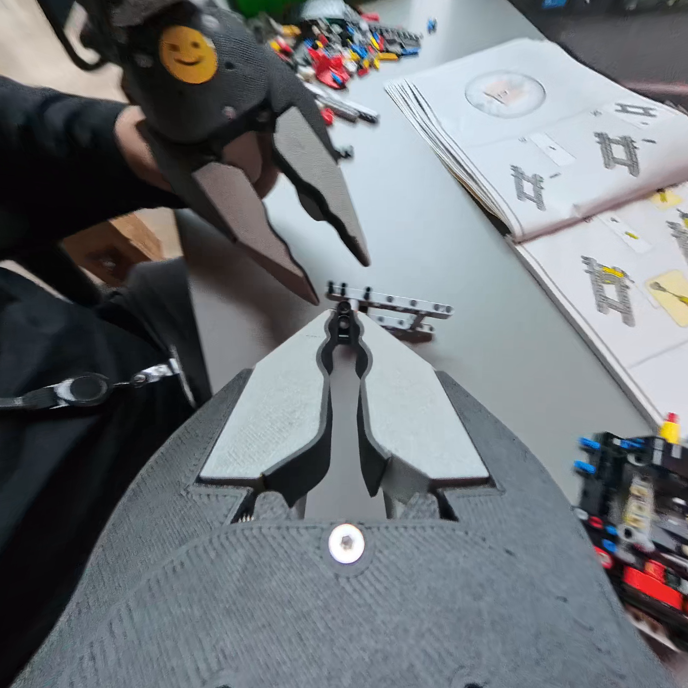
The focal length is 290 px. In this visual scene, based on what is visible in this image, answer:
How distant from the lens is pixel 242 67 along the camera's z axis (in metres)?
0.158

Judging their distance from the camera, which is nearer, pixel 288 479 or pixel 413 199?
pixel 288 479

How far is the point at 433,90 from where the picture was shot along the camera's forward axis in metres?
0.337

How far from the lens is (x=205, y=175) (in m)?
0.164

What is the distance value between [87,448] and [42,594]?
90 mm

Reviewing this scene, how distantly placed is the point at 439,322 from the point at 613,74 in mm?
347

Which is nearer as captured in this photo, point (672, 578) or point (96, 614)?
point (96, 614)

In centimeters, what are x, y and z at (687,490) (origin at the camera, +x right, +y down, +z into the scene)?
(17.9, 7.6, 15.2)

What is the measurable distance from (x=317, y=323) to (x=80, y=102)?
0.941 ft

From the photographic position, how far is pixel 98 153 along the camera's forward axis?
9.16 inches

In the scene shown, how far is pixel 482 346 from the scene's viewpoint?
0.227 meters

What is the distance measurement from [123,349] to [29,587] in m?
0.184

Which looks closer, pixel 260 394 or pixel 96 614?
pixel 96 614

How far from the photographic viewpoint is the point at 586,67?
12.93 inches

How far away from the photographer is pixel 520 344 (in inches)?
8.87

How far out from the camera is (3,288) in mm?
247

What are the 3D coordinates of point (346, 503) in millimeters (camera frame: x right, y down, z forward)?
(2, 106, 195)
